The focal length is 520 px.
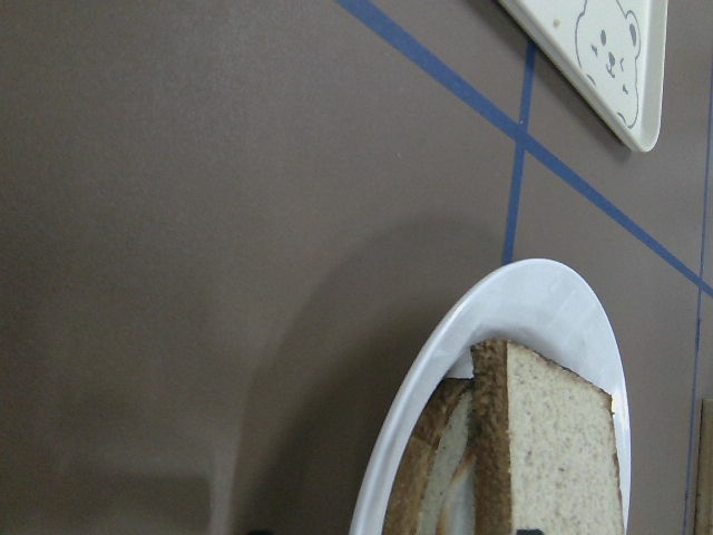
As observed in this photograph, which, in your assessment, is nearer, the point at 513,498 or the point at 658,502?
the point at 513,498

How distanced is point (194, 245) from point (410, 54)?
0.414 ft

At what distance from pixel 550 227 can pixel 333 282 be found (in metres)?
0.173

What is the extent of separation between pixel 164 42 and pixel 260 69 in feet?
0.102

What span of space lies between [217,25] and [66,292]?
8.8 cm

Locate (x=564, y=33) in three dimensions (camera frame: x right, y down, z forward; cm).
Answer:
(12.5, -14.2, 31.1)

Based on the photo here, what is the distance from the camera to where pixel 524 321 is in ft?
0.778

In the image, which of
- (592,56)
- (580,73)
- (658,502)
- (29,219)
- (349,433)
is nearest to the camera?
(29,219)

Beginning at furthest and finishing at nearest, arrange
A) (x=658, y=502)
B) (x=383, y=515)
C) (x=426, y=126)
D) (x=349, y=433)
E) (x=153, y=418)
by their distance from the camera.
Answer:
(x=658, y=502) > (x=426, y=126) > (x=349, y=433) > (x=383, y=515) > (x=153, y=418)

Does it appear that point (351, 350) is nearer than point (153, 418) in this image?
No

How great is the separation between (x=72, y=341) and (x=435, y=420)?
0.421ft

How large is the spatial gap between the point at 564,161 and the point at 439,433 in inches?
7.93

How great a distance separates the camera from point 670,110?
46.7 centimetres

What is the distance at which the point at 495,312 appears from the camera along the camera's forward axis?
21.2 cm

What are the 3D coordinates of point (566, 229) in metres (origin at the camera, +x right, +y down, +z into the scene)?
(0.129, -0.026, 0.319)

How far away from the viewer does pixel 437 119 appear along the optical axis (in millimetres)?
228

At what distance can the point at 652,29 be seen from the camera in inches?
16.48

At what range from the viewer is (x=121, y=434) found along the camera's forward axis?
135mm

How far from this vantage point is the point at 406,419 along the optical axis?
0.164m

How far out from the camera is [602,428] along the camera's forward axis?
25.0 cm

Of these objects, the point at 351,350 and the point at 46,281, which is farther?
the point at 351,350

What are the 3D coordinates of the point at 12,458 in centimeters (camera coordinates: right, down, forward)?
(-7.9, 4.3, 11.8)

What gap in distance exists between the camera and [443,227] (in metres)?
0.232
